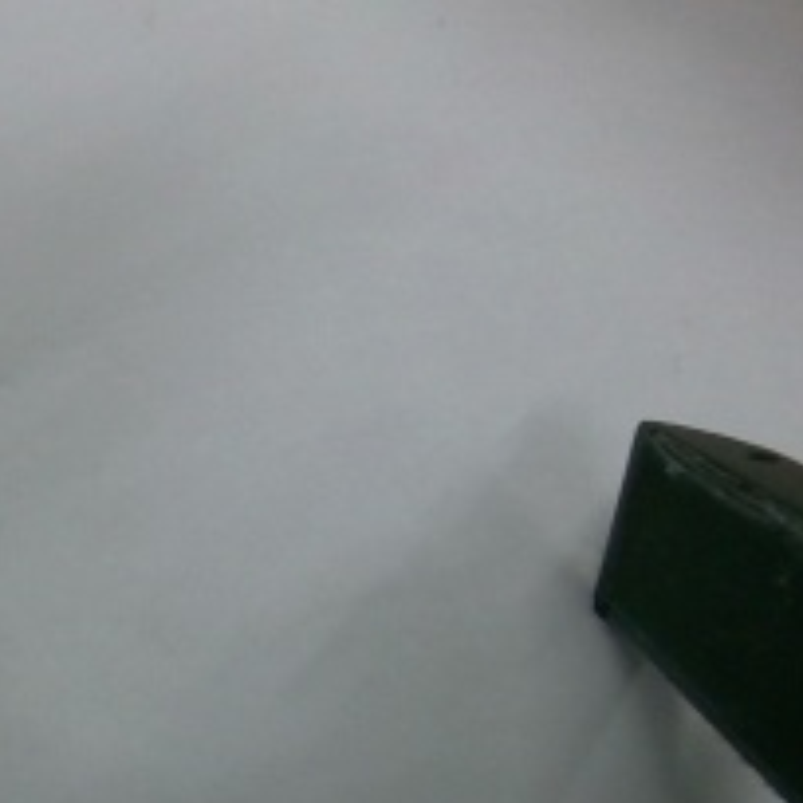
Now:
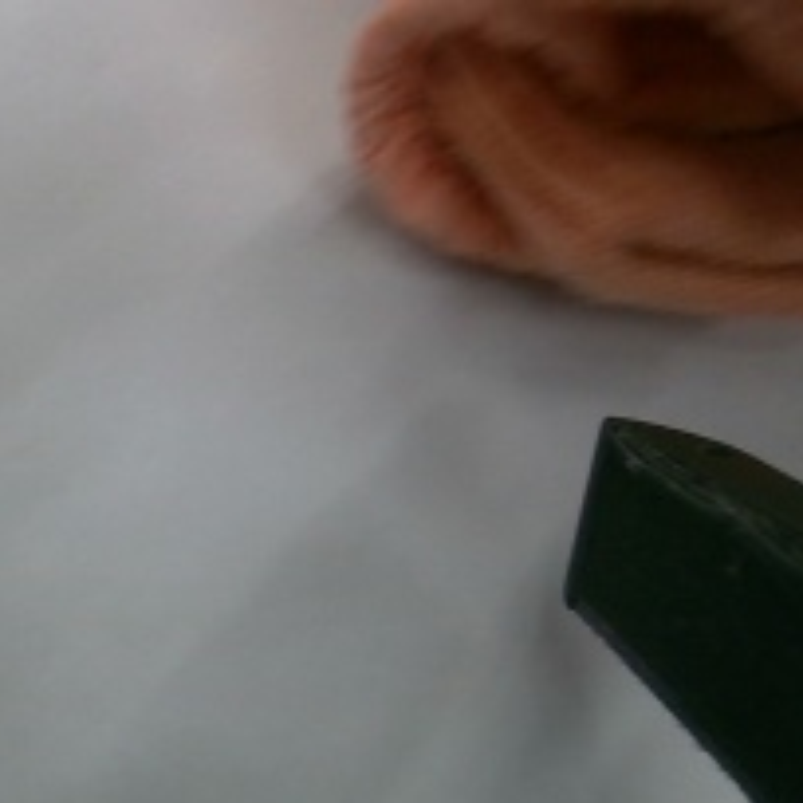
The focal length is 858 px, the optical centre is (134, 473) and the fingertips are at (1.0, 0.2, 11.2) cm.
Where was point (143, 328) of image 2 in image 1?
[188, 294]
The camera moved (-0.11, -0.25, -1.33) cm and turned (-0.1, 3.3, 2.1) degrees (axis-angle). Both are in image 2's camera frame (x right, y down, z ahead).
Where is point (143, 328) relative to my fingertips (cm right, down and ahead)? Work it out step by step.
In image 1: (188, 294)
Lens distortion: small
Without the rotation = (188, 294) rotated by (0.1, -3.3, -2.1) degrees = (132, 292)
Parallax in y = 292 − 328 = -36 px
Pixels from centre = 292 − 473 = -181 px
Depth = (focal length × move down − pixels from centre × move ahead) / parallax = (858 × (-0.25) − (-181) × (-1.33)) / (-36) = (-214.5 − 240.73) / (-36) = -455.23 / (-36) = 12.6 cm
Right of the camera = (x − centre x) × depth / focal length = (143 − 134) × 12.6 / 858 = 0.1 cm
Down from the camera = (y − centre y) × depth / focal length = (328 − 473) × 12.6 / 858 = -2.1 cm
From the fingertips = (right, down, depth) − fingertips = (0.1, -2.1, 12.6) − (1.0, 0.2, 11.2) = (-0.9, -2.3, 1.4) cm
Would the fingertips close on that exact spot? no
